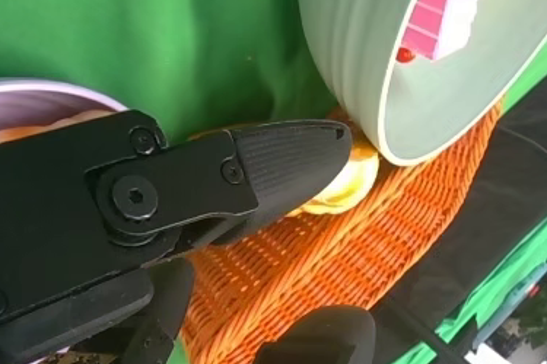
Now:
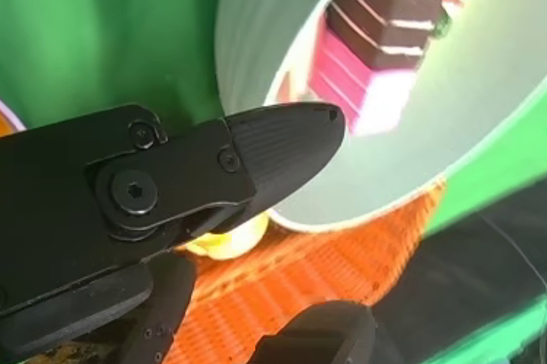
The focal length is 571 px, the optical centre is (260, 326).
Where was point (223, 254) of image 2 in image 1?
[347, 204]
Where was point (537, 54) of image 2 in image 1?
out of view
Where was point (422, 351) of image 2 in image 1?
[475, 274]
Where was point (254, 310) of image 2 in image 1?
[340, 267]
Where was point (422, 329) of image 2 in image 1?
[470, 251]
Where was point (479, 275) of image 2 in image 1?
[509, 184]
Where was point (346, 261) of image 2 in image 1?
[413, 196]
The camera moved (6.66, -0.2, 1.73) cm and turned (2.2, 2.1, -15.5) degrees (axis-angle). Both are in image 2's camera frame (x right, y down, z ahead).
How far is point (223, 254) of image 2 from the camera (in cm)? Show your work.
Match in image 1: (347, 204)
Lens distortion: small
Corrected for the turn = (347, 204) rotated by (-2.2, -2.1, 15.5) degrees = (352, 252)
Shift in x = 352 - 223 = 129 px
Pixels from centre = 352 - 260 = 92 px
Depth = (focal length * move right - pixels from centre * move ahead) / shift = (571 * 6.66 - 92 * 1.73) / 129 = (3802.86 - 159.16) / 129 = 3643.7 / 129 = 28.2 cm
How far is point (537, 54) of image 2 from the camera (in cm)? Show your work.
Match in image 1: out of view, so can't triangulate
Estimated depth ≈ 30.9 cm
